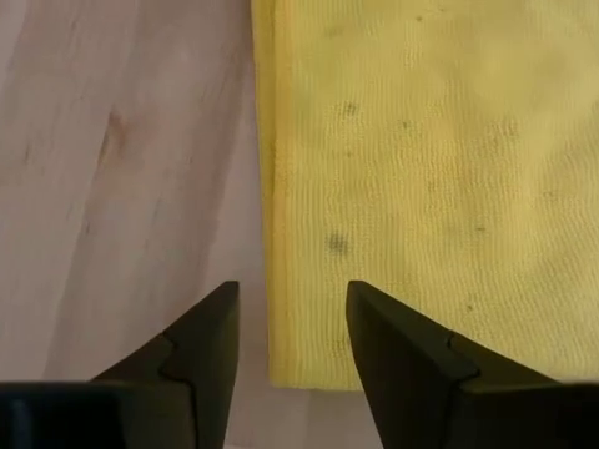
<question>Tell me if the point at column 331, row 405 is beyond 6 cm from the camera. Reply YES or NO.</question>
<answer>YES.</answer>
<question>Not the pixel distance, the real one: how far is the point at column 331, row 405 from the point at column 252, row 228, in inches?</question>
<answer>Around 2.6 in.</answer>
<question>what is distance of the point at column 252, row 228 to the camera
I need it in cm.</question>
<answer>Around 14.7 cm.</answer>
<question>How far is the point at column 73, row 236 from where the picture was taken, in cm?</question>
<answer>Around 13.9 cm.</answer>
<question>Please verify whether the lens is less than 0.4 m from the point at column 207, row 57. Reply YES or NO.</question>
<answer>YES.</answer>
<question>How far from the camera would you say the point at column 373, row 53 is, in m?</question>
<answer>Around 0.165 m.</answer>
